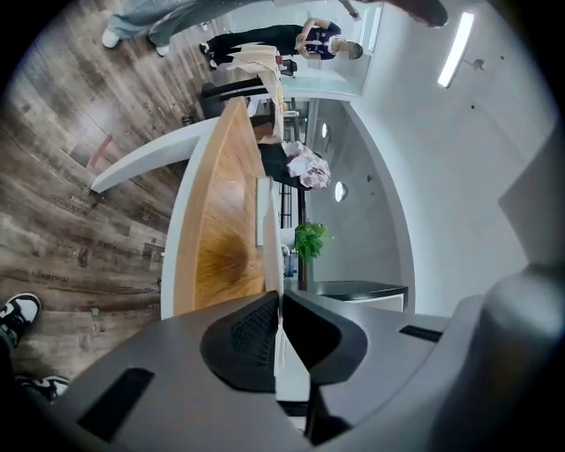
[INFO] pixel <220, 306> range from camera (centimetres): 7.7
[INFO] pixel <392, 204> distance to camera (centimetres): 136.3
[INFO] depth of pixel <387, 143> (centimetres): 161.8
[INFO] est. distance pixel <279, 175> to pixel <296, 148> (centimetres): 28.6
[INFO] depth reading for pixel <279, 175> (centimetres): 103.9
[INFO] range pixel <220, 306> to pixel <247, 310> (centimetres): 2.0
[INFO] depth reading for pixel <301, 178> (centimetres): 105.6
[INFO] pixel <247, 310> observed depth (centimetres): 7.3
